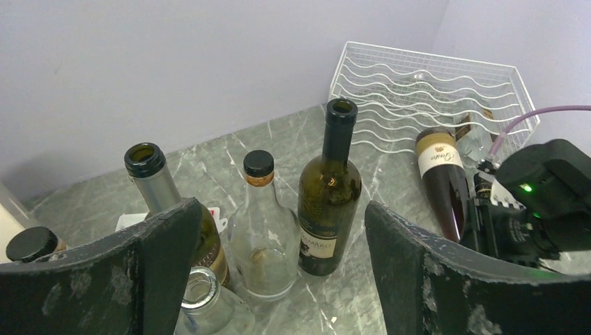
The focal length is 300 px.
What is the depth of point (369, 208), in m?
0.143
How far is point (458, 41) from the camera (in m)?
0.785
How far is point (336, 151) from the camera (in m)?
0.305
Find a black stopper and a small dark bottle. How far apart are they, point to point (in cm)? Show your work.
Black stopper: pixel (259, 164), depth ≈ 27.8 cm
Small dark bottle: pixel (440, 162), depth ≈ 54.3 cm
Offset in the image plane ≈ 29.6 cm
Depth offset = 54.3 − 27.8 = 26.5 cm
Straight-line distance = √(offset in the image plane² + depth offset²) = √(29.6² + 26.5²) = 39.7 cm
